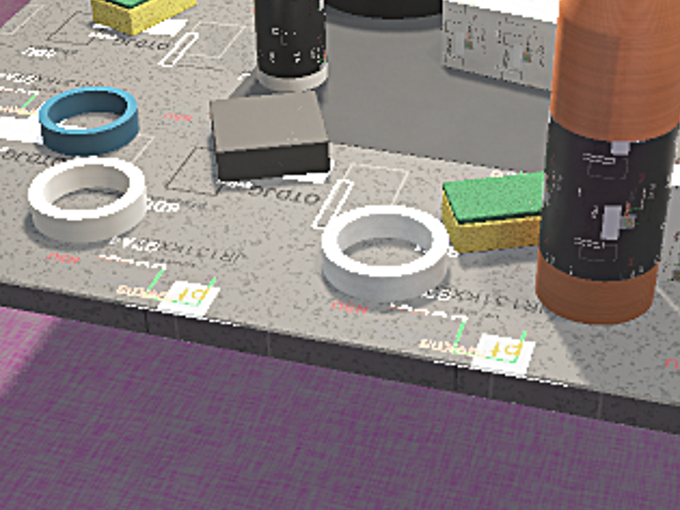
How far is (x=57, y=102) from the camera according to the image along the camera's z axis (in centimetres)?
125.5

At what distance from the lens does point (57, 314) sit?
105.7cm

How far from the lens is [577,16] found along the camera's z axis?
0.88 m

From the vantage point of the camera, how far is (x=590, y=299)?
983mm

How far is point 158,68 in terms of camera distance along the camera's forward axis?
1357 mm

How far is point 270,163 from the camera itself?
1.16 m

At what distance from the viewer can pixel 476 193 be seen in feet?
3.55

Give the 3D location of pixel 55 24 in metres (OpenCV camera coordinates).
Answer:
(-0.315, -0.255, 1.451)

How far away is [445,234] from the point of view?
105.4 centimetres

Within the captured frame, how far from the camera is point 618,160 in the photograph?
915 millimetres
